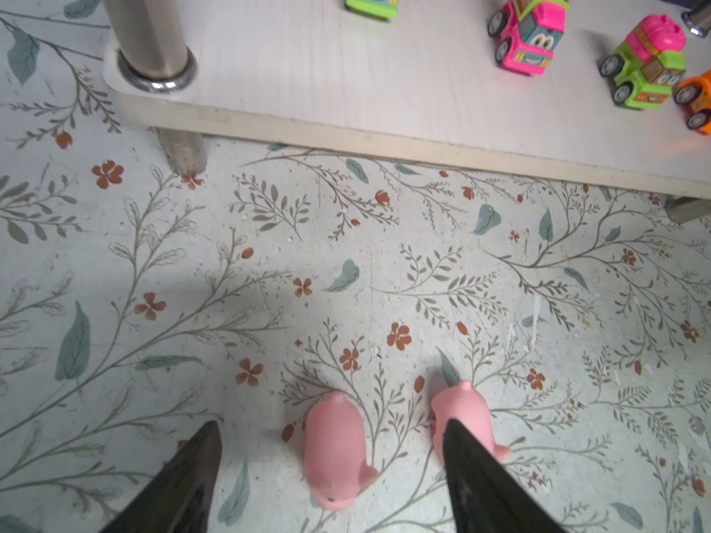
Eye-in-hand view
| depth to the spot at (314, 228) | 0.197 m |
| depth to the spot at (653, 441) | 0.236 m |
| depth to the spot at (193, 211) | 0.174 m |
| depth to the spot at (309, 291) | 0.184 m |
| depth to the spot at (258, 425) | 0.153 m |
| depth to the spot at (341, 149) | 0.159 m |
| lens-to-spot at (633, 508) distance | 0.213 m |
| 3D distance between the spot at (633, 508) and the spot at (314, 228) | 0.272 m |
